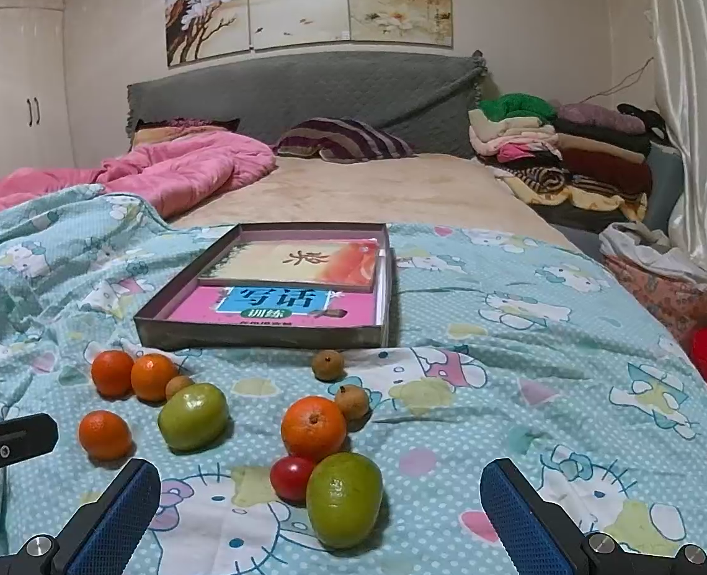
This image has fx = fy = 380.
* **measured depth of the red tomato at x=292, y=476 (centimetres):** 19
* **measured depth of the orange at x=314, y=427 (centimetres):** 21
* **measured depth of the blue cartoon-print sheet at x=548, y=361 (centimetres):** 28
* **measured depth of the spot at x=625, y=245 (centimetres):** 121
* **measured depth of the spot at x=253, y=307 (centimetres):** 39
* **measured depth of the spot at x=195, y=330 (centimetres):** 30
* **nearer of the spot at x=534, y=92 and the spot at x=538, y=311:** spot at x=538, y=311
